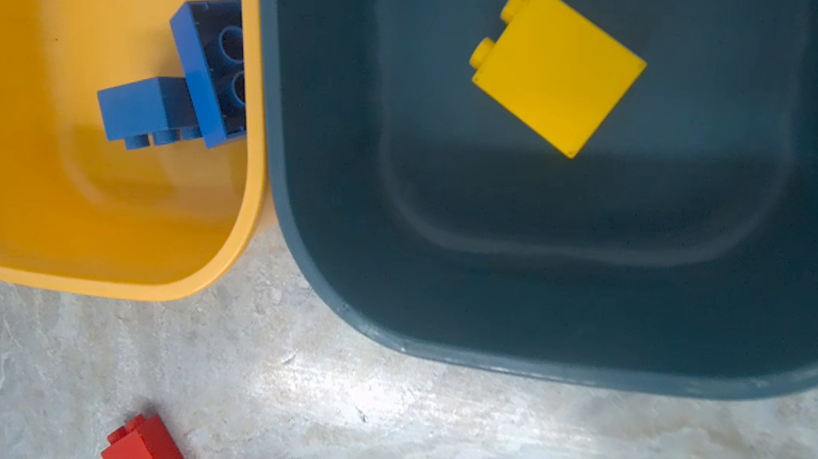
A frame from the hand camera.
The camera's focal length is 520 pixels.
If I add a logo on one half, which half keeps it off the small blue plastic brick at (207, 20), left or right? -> right
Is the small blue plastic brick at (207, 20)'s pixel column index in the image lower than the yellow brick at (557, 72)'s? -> yes
